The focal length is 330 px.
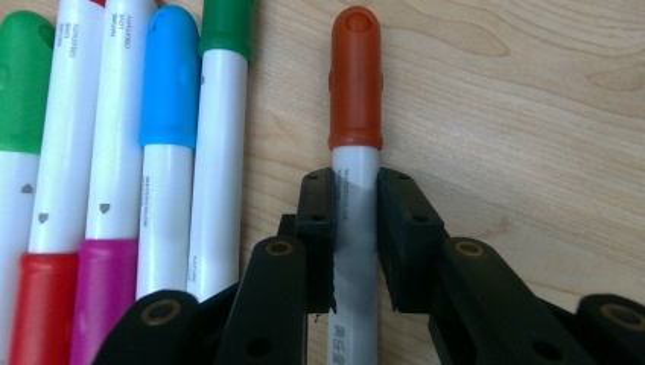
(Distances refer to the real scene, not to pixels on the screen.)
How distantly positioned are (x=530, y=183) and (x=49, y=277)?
155 mm

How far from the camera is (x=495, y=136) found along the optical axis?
0.11 m

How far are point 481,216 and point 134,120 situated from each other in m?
0.12

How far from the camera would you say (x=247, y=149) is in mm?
114

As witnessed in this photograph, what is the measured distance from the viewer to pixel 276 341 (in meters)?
0.05

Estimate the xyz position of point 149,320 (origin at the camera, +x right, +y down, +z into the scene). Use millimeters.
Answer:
(-29, 24, 56)

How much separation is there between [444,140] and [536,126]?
33 mm

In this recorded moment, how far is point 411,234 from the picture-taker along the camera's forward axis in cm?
7.1

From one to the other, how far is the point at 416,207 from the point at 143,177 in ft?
0.26

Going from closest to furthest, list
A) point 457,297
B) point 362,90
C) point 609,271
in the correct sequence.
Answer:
point 457,297 < point 362,90 < point 609,271

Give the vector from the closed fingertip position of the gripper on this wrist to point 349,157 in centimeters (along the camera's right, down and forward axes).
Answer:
(-0.2, -1.3, -2.4)

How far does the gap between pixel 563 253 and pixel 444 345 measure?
70mm

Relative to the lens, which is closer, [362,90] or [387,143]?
[362,90]

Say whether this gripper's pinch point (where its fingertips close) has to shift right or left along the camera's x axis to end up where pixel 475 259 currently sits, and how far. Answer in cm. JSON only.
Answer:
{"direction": "right", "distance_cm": 2.2}

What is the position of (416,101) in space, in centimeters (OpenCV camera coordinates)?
(3.3, -2.8, 11.6)

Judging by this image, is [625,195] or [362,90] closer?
[362,90]

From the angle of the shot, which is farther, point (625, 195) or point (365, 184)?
point (625, 195)

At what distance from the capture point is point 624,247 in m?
0.11

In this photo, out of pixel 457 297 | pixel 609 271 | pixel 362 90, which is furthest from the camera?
pixel 609 271

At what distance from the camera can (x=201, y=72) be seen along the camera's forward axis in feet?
0.35

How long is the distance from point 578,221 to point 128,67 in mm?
157

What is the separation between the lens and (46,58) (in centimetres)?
10.6

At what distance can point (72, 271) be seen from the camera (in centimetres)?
9.8

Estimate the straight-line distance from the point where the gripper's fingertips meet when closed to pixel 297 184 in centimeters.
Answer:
1.8

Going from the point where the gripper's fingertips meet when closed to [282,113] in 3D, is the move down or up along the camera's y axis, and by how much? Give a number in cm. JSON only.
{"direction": "up", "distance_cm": 3.1}

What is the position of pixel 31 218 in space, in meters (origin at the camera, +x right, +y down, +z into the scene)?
(-0.090, 0.011, 0.102)

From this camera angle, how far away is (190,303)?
5.9 centimetres
